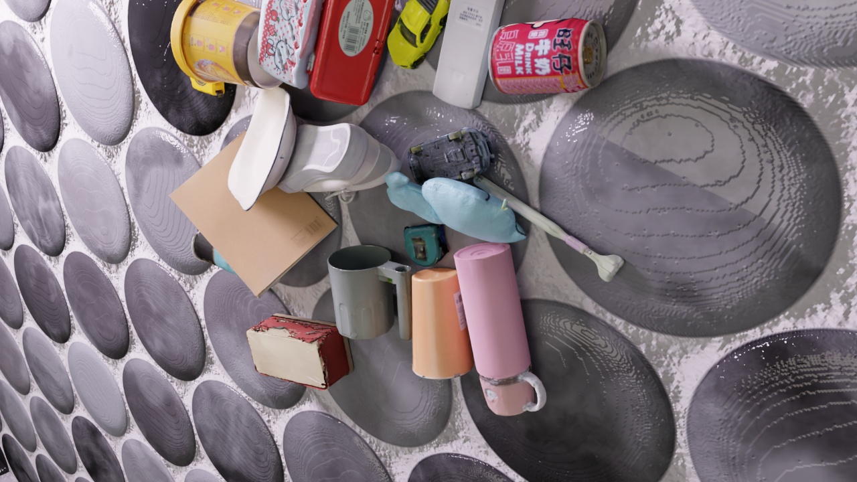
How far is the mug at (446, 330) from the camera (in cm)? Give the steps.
Endpoints: (440, 267), (443, 379)
Actual size ~ 13.9 cm
Size in the image = sqrt((443 - 440)**2 + (379 - 267)**2) = 112 px
Focal length ~ 610 px
Distance = focal length * actual size / size in the image = 610 * 13.9 / 112 = 75.7 cm
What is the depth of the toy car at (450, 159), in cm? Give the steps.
Endpoints: (411, 172), (490, 144)
Actual size ~ 9.6 cm
Size in the image = sqrt((490 - 411)**2 + (172 - 144)**2) = 84 px
Distance = focal length * actual size / size in the image = 610 * 9.6 / 84 = 69.7 cm
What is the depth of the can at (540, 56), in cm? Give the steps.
Endpoints: (488, 60), (607, 53)
Actual size ~ 11.2 cm
Size in the image = sqrt((607 - 488)**2 + (60 - 53)**2) = 119 px
Distance = focal length * actual size / size in the image = 610 * 11.2 / 119 = 57.4 cm
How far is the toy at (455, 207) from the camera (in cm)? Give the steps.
Endpoints: (386, 183), (524, 232)
Actual size ~ 16.3 cm
Size in the image = sqrt((524 - 386)**2 + (232 - 183)**2) = 146 px
Distance = focal length * actual size / size in the image = 610 * 16.3 / 146 = 68.1 cm
